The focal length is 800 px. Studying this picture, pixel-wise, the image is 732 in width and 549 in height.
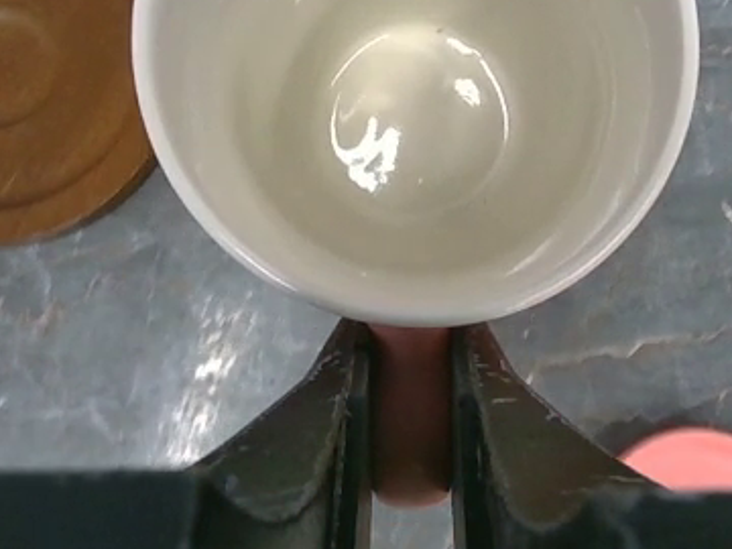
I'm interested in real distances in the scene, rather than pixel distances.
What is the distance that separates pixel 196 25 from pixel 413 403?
69mm

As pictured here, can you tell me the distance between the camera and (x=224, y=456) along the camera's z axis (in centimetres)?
8.7

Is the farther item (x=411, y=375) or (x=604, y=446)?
(x=604, y=446)

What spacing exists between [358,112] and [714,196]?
151 millimetres

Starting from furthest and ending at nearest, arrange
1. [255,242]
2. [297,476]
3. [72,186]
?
[72,186]
[255,242]
[297,476]

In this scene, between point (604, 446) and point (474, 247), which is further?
point (604, 446)

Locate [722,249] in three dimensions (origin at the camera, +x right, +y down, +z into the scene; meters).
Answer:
(0.118, -0.008, 0.256)

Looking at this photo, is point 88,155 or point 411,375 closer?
point 411,375

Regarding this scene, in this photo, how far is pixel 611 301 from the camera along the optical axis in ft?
0.83

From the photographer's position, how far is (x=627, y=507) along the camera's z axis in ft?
0.11

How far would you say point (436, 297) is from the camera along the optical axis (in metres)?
0.13

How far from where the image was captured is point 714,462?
0.24 m

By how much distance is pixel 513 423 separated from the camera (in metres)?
0.09

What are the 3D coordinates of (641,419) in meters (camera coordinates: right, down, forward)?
(0.087, 0.046, 0.249)

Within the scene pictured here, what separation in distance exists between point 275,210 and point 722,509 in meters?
0.11

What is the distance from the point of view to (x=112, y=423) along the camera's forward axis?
0.799 feet

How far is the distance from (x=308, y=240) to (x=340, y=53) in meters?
0.04

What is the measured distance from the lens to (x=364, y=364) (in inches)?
4.73

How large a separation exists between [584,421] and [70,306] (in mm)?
161

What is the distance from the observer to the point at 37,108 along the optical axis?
244 millimetres

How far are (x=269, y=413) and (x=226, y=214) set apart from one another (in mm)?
35

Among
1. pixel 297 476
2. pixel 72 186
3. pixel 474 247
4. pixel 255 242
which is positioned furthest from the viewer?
pixel 72 186

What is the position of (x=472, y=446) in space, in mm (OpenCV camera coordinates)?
(12, 19, 87)
